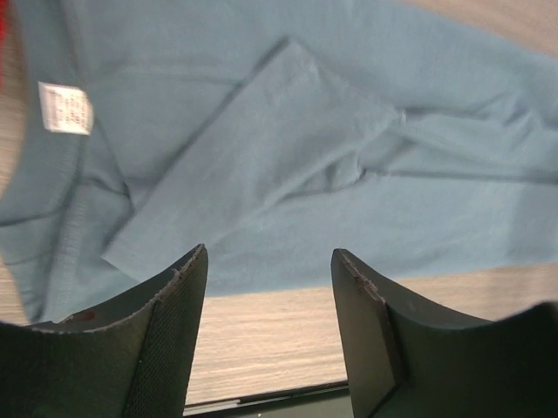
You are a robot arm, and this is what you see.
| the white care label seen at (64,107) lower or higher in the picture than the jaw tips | Higher. |
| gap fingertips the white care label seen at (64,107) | 0.16 meters. |
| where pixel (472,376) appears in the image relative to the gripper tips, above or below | Below. |
